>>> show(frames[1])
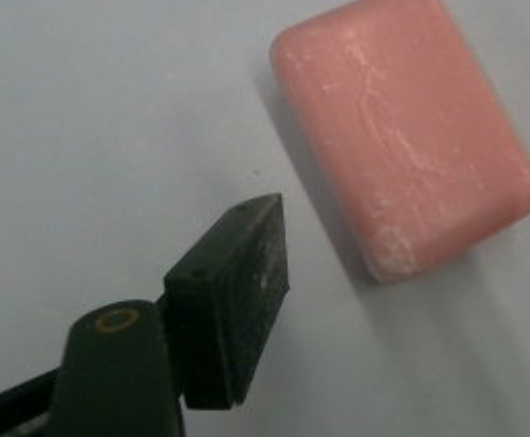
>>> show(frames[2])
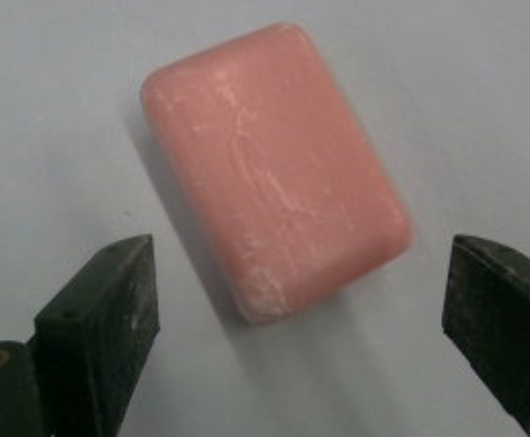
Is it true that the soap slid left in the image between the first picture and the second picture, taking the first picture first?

yes

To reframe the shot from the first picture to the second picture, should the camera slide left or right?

right

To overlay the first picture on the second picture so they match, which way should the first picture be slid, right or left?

left

